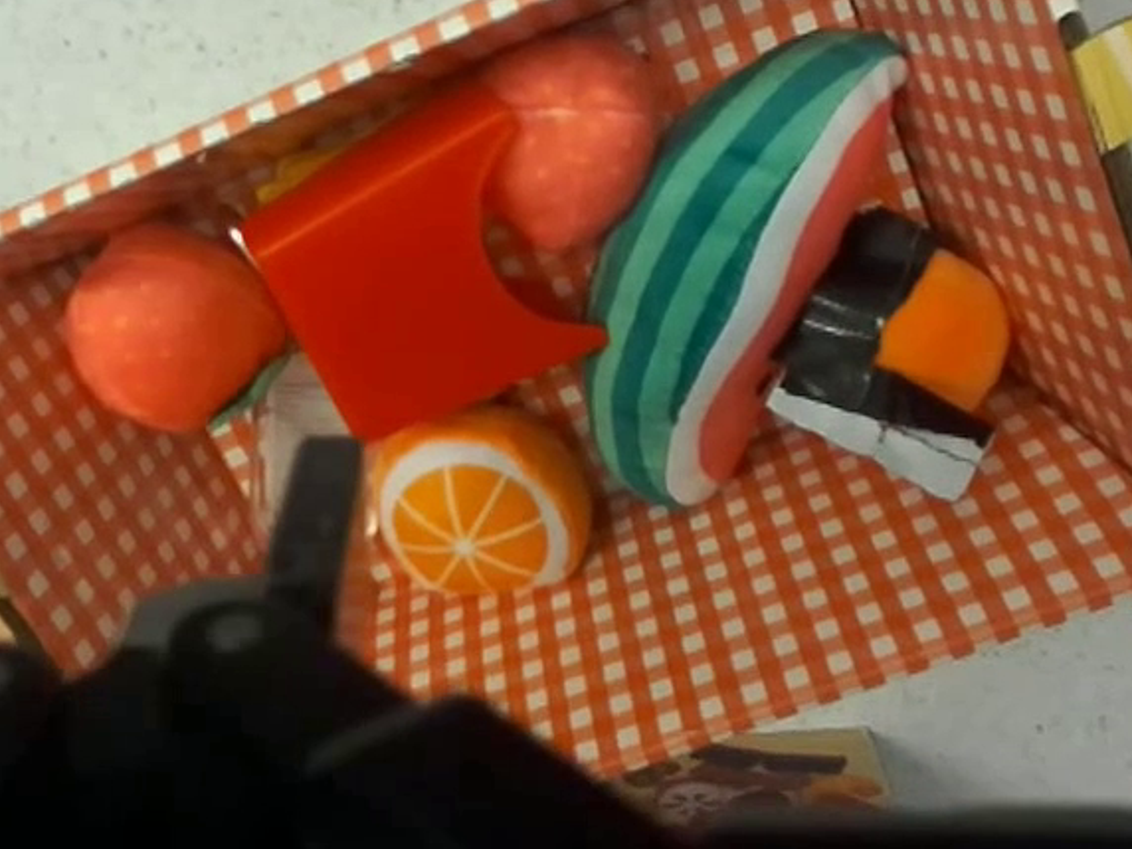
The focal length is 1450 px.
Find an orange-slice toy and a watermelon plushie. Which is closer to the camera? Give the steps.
Orange-slice toy: at (485, 511), depth ≈ 38.4 cm
Watermelon plushie: at (727, 268), depth ≈ 34.3 cm
Compare the depths: 34.3 < 38.4
Closer: watermelon plushie
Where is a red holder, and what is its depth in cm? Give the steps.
Position in the image: (410, 274)
Endpoints: (359, 141), (489, 401)
Size in pixels = √((489 − 359)² + (401 − 141)²) = 291 px
Actual size ≈ 7.4 cm
Depth = focal length × actual size / size in pixels = 1450 × 7.4 / 291 = 36.9 cm
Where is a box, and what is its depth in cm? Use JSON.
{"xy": [1024, 127], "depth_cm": 31.5}
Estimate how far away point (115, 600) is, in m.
0.37
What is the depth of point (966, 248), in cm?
37.3
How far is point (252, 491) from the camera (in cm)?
41.5
